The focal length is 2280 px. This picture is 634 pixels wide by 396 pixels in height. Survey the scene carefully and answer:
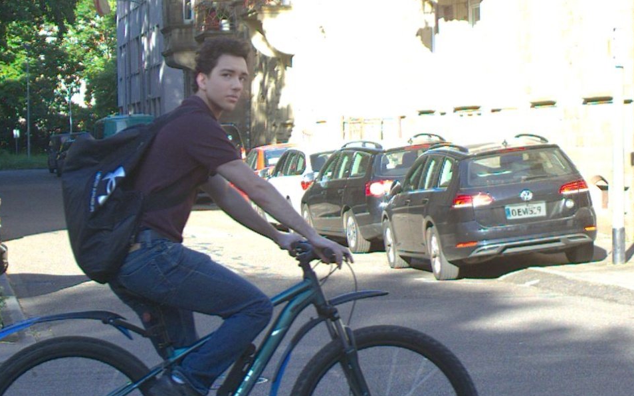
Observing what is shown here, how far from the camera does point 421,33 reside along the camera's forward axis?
171ft

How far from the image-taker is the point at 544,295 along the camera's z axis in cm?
2260

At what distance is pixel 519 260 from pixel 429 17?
17164 mm

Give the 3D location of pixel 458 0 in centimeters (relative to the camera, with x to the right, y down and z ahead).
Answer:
(240, -332, 3857)

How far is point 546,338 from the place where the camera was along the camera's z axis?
55.7ft

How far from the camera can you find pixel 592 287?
74.2 ft

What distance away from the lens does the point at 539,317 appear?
63.6 feet

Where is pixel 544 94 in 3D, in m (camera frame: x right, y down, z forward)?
(3.49, -1.58, 35.04)

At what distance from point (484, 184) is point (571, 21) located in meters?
10.5

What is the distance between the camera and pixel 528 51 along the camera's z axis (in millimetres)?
35364

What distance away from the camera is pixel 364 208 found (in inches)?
1224

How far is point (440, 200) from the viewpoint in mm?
25454

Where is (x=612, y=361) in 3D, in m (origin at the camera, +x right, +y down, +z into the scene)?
(1.87, 1.03, 14.50)

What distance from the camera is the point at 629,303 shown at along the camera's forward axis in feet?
68.8
